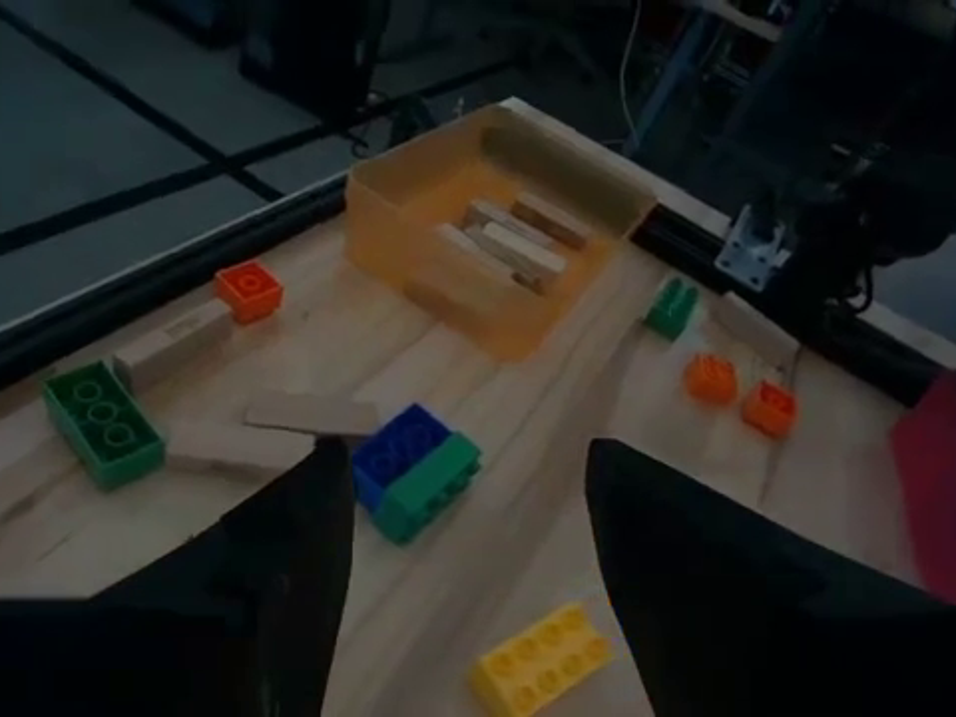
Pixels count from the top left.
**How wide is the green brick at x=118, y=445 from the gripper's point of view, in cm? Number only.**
3.6

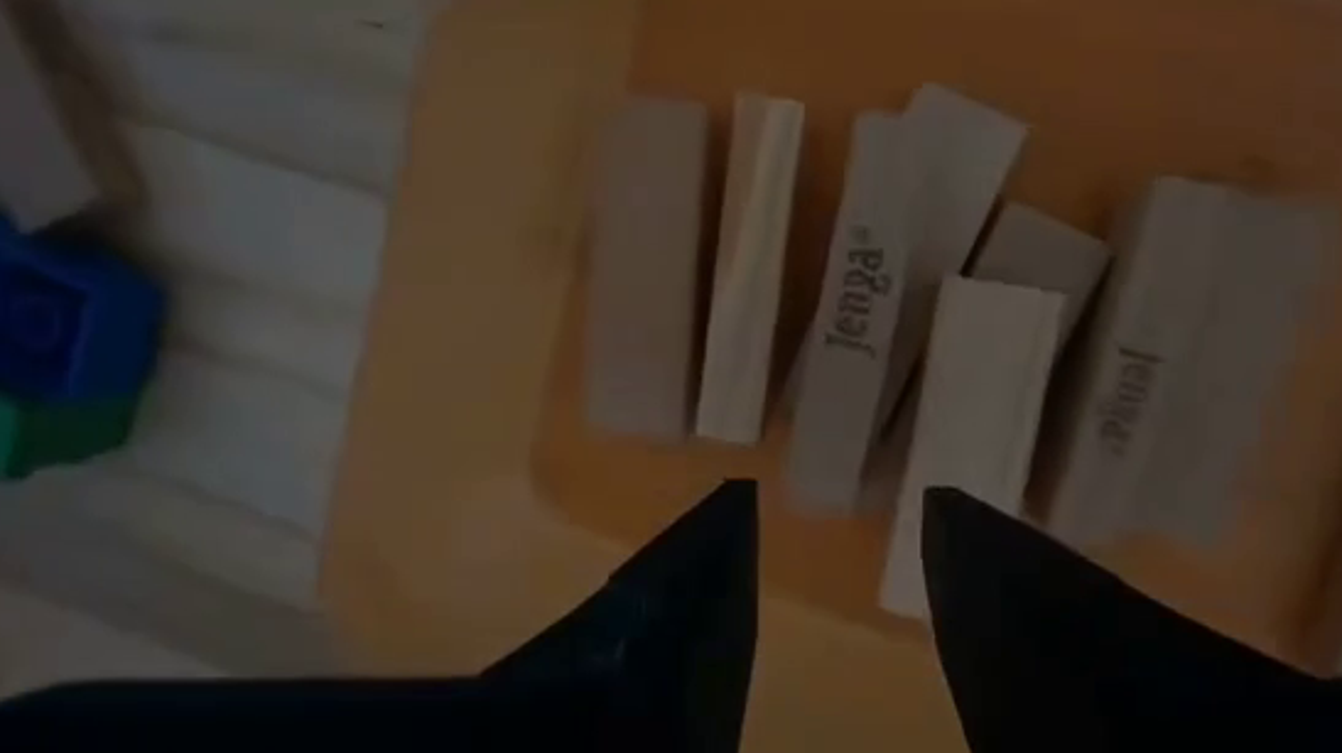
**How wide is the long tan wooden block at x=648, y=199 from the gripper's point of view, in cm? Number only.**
2.5

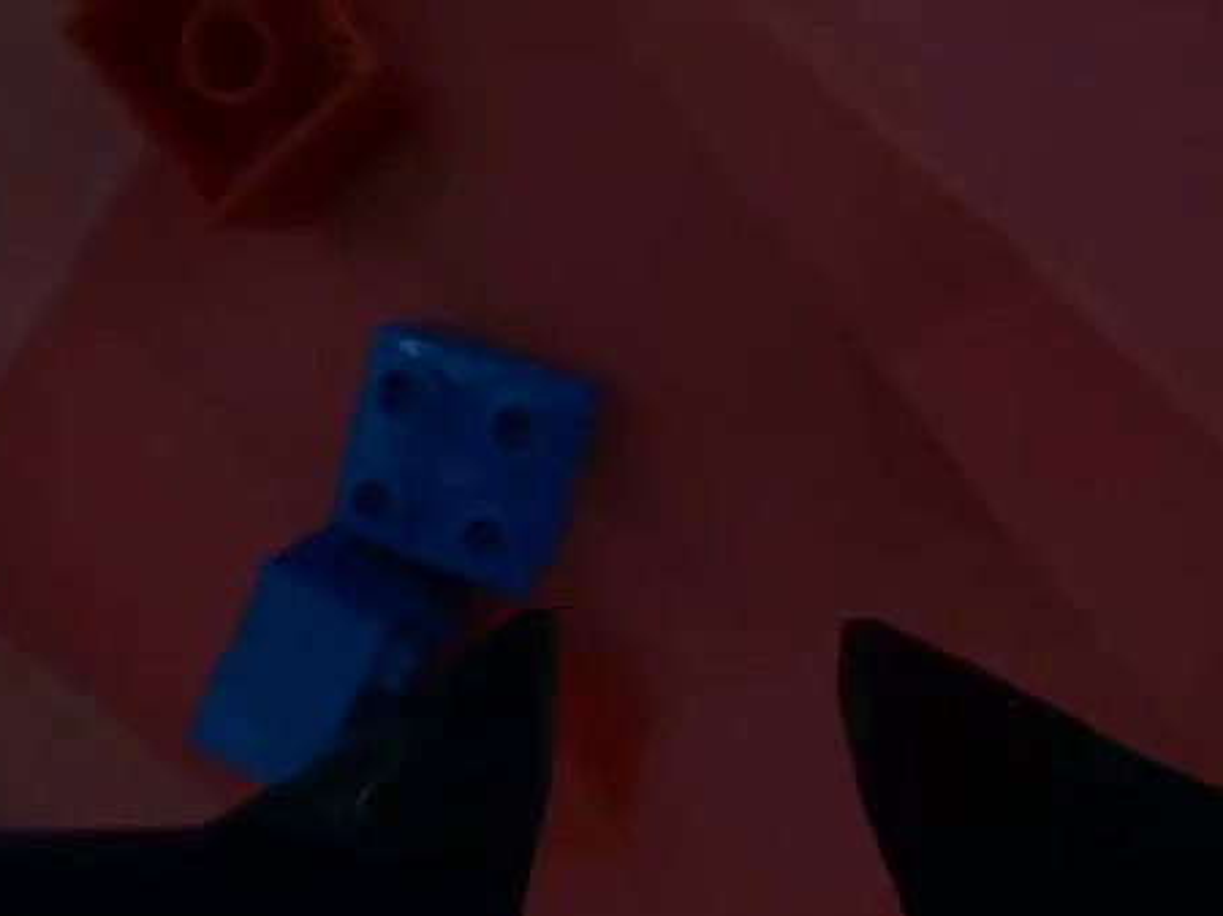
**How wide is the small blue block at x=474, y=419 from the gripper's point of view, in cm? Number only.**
3.2

